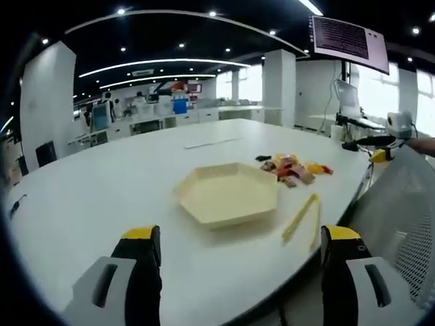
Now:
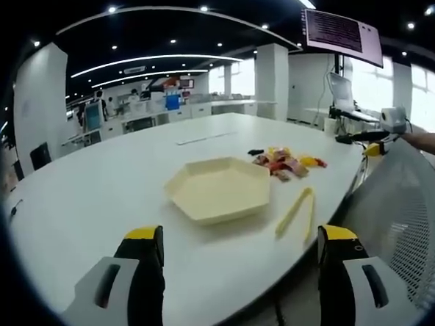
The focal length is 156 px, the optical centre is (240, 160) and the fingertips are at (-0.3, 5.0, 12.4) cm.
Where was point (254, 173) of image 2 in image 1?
[261, 179]
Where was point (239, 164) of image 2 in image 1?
[246, 170]
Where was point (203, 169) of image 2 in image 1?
[212, 174]
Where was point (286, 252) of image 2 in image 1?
[291, 256]
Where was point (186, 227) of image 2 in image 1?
[194, 230]
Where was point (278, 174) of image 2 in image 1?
[285, 180]
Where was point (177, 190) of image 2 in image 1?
[185, 194]
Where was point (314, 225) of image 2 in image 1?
[319, 231]
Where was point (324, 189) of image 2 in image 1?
[330, 196]
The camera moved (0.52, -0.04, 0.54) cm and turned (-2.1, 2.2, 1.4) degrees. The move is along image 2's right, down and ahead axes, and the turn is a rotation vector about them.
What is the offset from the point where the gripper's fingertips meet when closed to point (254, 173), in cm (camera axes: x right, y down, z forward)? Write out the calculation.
Same point in image 1: (261, 179)
Lens distortion: small
Corrected for the turn = (261, 179) rotated by (2.1, -2.2, -1.4) degrees = (255, 173)
Disparity in x = 255 - 254 = 1 px, too small to triangulate
Depth ≈ 35.0 cm
Right of the camera ≈ 3.2 cm
Down from the camera ≈ 3.1 cm
From the fingertips = (right, down, depth) - fingertips = (3.2, 3.1, 35.0) - (-0.3, 5.0, 12.4) = (3.5, -1.9, 22.6) cm
If I closed now, would that point be between the fingertips? no
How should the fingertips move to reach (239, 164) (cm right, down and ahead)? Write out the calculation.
Same point in image 1: (246, 170)
Lens distortion: small
Corrected for the turn = (246, 170) rotated by (2.1, -2.2, -1.4) degrees = (240, 164)
Disparity in x = 240 - 239 = 1 px, too small to triangulate
Depth ≈ 38.0 cm
Right of the camera = (x - centre x) · depth / focal length = (239 - 240) · 38.0 / 156 = -0.2 cm
Down from the camera = (y - centre y) · depth / focal length = (164 - 160) · 38.0 / 156 = 1.0 cm
From the fingertips = (right, down, depth) - fingertips = (-0.2, 1.0, 38.0) - (-0.3, 5.0, 12.4) = (0.1, -4.0, 25.6) cm
If I closed now, would that point be between the fingertips? no
